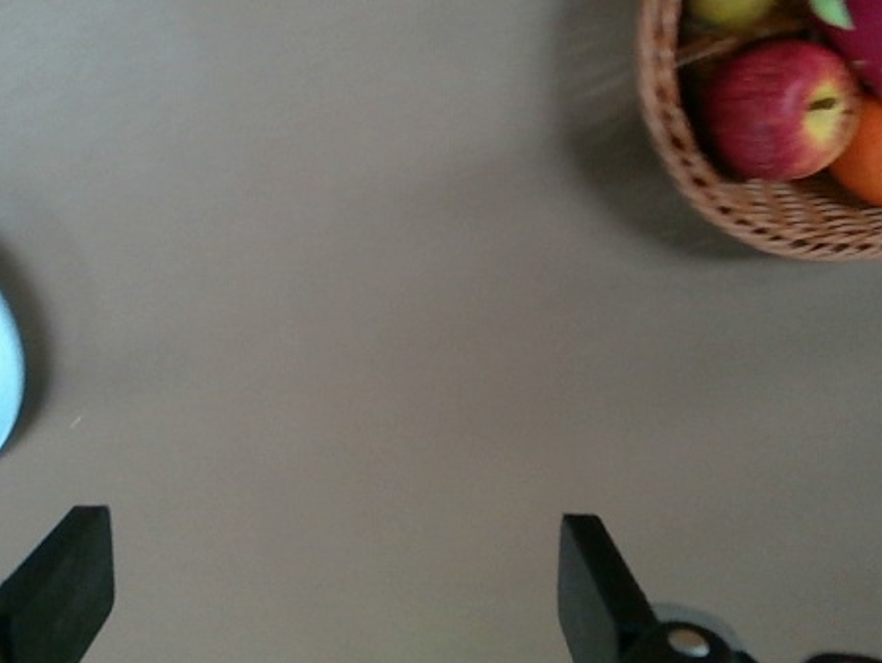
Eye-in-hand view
Which way, left or right, should you tell someone standing behind the camera and facing the same way to turn so the apple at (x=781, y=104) is straight ahead?
Right.
Where, left or right, would the apple be in a left-right mirrored copy of the picture?
Left.
